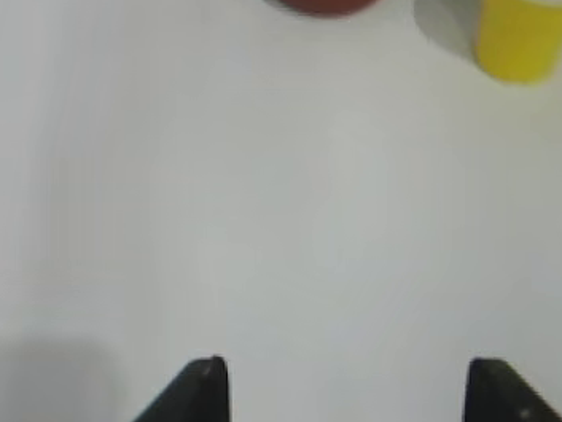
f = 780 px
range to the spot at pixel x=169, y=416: 3.8 in
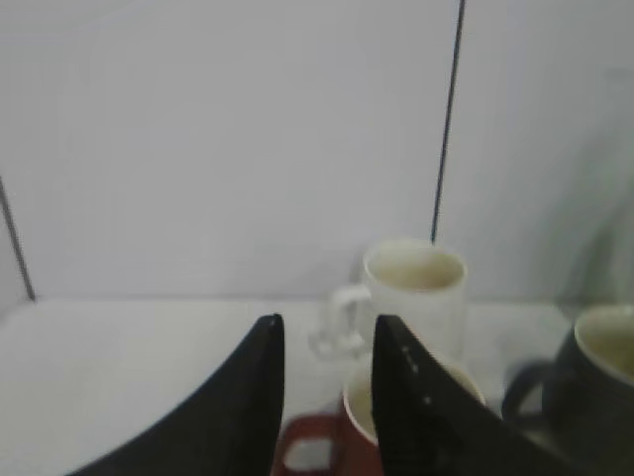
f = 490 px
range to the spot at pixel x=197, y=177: 16.9 in
